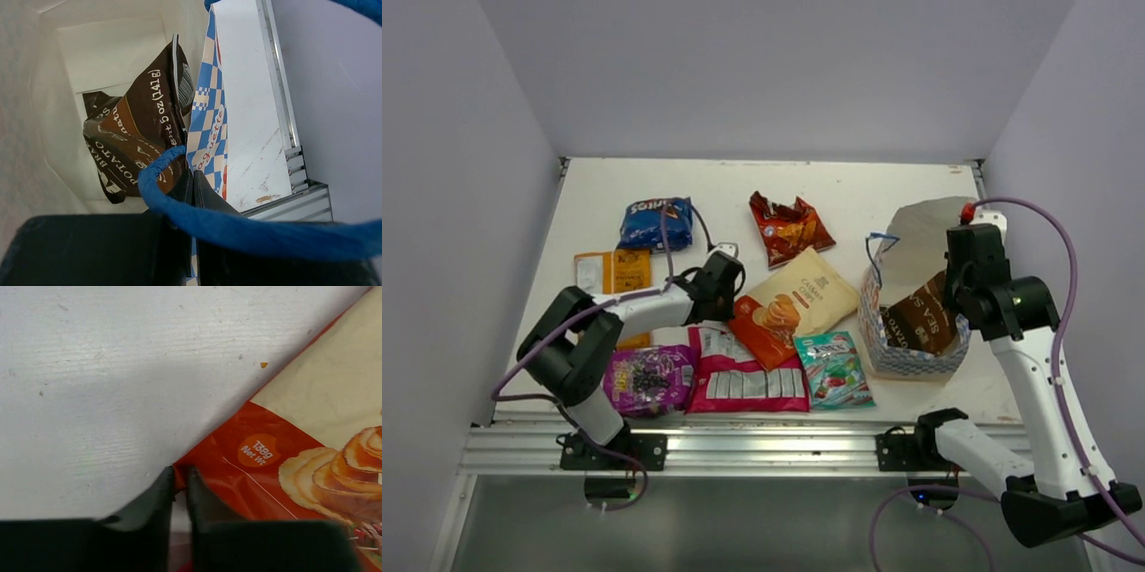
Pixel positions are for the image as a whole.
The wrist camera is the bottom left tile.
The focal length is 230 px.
Input: Compute the depth of the surface at <347, 392> in camera coordinates.
Output: Roughly 5.0 inches.
Input: From where this photo was taken, how far away is the orange-and-cream packet near <310, 465>?
Output: Roughly 5.4 inches.
Input: The surface at <279, 346> closer than 2 inches to the lens? Yes or no?
Output: No.
Input: Estimate how far from the lens the surface at <209, 389> is.
Output: Roughly 5.4 inches.
